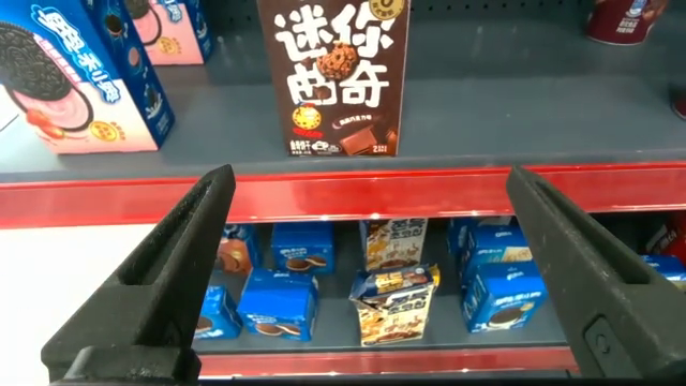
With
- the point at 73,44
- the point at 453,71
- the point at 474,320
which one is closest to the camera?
the point at 73,44

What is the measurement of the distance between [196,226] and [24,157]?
0.838 feet

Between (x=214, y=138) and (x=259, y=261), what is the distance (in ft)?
1.269

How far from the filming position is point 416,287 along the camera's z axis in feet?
1.502

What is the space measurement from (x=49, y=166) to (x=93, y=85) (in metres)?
0.077

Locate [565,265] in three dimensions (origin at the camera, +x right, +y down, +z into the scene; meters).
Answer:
(0.059, 0.018, 0.092)

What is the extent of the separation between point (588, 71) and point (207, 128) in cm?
37.1

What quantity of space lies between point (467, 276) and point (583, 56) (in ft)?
1.143

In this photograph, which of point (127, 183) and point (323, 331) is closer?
point (127, 183)

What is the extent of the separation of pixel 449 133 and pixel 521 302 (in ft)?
1.134

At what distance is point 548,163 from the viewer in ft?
0.848

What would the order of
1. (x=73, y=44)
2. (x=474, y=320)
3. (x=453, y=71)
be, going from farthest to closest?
(x=474, y=320), (x=453, y=71), (x=73, y=44)

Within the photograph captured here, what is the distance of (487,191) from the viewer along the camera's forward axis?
0.229 metres

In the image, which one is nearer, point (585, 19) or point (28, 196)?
point (28, 196)

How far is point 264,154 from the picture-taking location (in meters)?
0.252

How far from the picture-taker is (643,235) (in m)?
0.644

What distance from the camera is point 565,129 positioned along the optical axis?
28.9 centimetres

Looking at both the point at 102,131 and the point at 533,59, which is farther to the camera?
the point at 533,59

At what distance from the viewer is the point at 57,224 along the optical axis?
0.248 metres

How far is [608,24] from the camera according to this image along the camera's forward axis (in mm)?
381

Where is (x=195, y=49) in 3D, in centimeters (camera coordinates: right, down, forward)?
(-14.7, -14.8, 34.9)

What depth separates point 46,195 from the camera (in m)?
0.243

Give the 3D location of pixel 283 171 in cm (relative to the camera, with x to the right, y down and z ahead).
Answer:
(-4.0, -1.8, 24.2)
